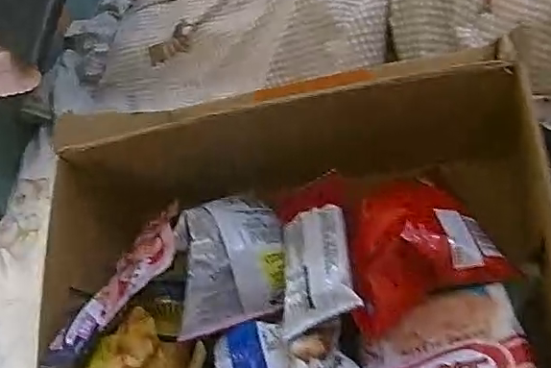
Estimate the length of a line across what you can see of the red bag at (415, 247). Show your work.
Real span ≈ 6.4 cm
Endpoints: (387, 184), (434, 291)
Span in pixels = √((434 − 387)² + (291 − 184)²) = 117 px
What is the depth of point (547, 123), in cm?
45.4
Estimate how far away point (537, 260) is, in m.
0.306
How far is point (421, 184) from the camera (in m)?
0.325
